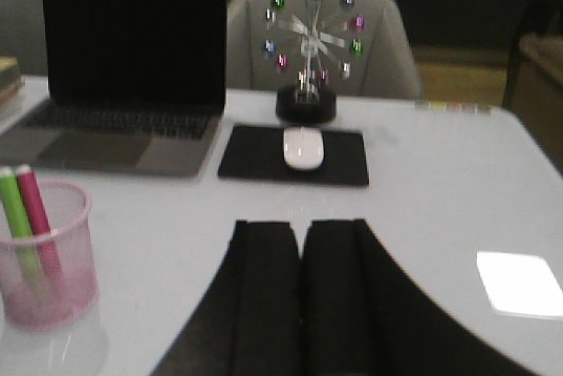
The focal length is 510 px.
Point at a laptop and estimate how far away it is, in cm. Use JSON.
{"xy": [135, 40], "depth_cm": 85.0}
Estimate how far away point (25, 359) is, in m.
0.43
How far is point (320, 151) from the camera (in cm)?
72.7
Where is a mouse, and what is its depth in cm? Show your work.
Position in the image: (303, 142)
Opposite edges: (283, 148), (323, 148)
Apparent size = 323 - 283 = 40 px
True size ≈ 5.7 cm
Distance from the camera = focal length × true size / apparent size = 510 × 5.7 / 40 = 72.7 cm
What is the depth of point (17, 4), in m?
1.21
